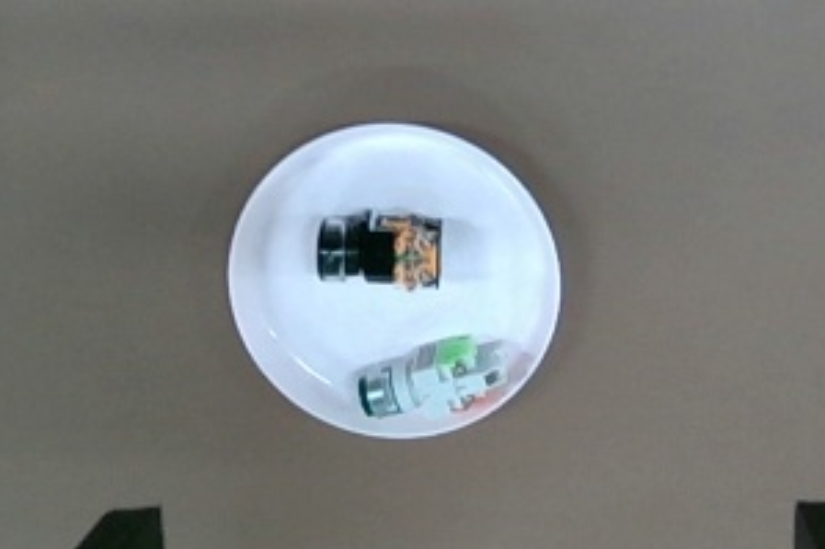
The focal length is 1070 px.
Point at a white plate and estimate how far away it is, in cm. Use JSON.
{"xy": [307, 326], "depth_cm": 61.2}
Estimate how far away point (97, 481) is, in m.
0.638
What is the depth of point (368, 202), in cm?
59.5
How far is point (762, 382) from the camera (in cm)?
62.0
